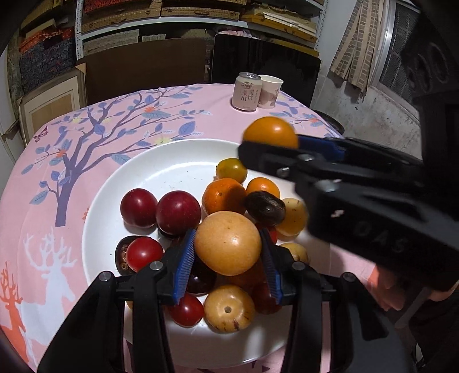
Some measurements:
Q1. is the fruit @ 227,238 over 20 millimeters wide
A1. Yep.

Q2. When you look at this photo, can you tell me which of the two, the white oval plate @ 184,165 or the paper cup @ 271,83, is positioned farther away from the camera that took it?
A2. The paper cup.

